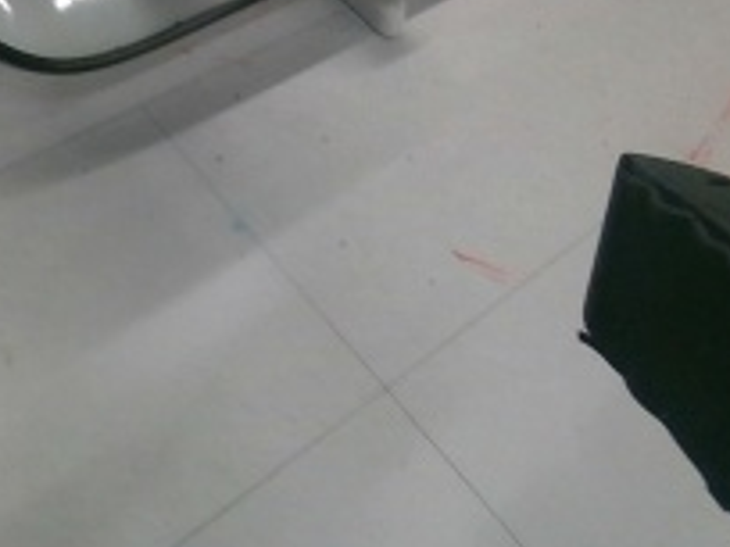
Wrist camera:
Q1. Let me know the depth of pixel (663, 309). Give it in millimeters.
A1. approximately 92 mm

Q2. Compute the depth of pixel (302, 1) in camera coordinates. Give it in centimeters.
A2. approximately 22.4 cm

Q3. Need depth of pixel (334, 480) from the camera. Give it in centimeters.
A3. approximately 15.5 cm

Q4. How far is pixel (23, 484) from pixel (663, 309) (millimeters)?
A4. approximately 113 mm

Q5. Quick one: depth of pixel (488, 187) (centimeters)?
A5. approximately 20.5 cm

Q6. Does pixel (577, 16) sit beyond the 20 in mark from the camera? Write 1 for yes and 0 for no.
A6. 0

